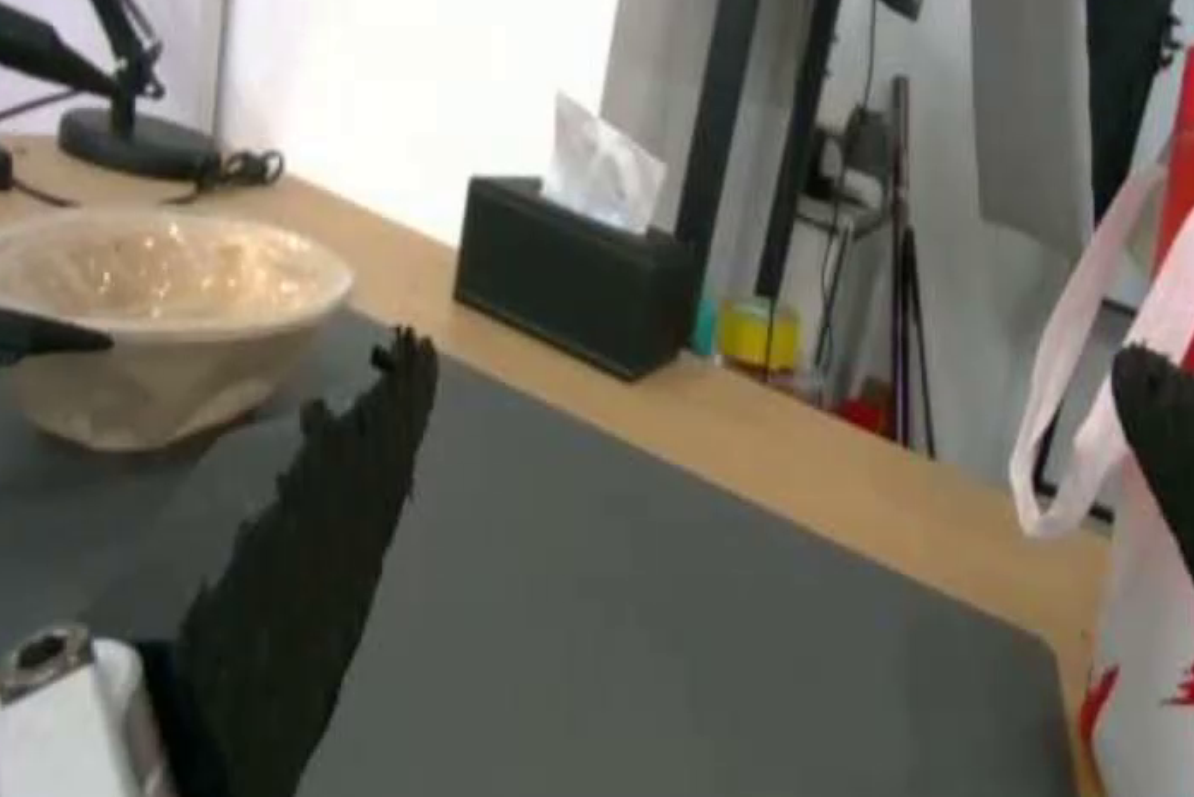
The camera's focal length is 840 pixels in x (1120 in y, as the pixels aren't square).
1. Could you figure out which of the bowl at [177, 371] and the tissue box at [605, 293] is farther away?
the tissue box
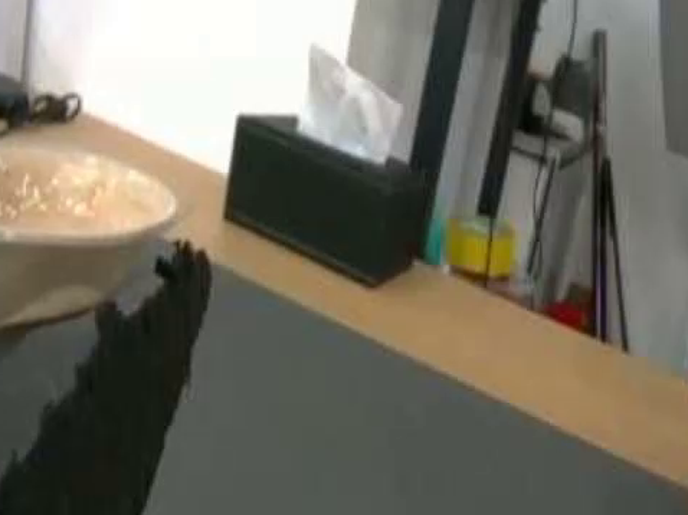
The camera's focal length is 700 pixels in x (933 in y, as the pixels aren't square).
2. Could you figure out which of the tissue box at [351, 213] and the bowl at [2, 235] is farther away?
the tissue box
